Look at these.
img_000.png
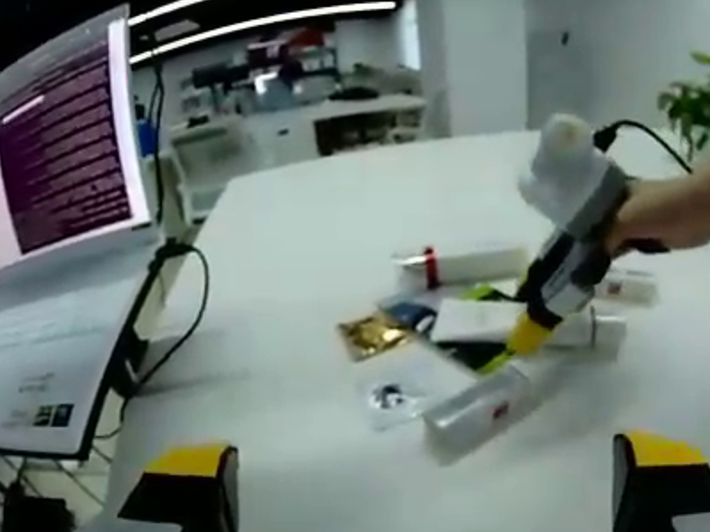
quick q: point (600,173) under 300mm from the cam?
Yes
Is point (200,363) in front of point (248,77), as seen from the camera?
Yes
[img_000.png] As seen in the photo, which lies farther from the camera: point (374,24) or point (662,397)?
Point (374,24)
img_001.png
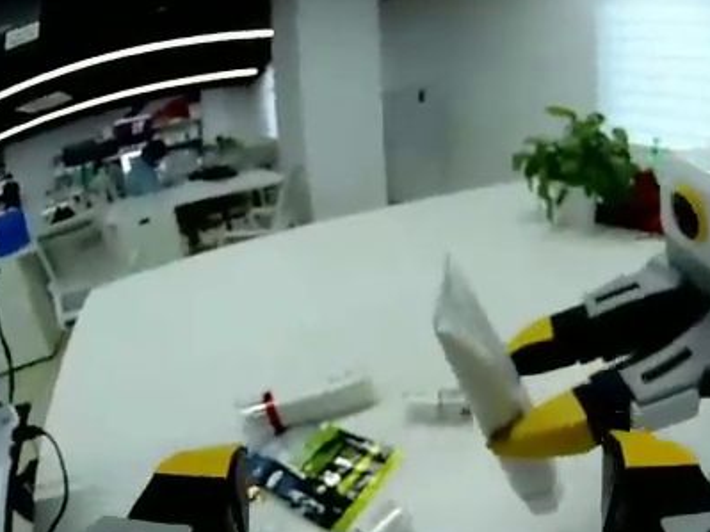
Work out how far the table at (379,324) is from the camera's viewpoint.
About 610mm
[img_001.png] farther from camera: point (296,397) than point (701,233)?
Yes
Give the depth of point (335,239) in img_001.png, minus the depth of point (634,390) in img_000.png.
806mm
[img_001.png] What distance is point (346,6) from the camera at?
About 2567mm
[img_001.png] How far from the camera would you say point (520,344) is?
About 188mm
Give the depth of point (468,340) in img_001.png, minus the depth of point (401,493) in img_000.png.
-94mm
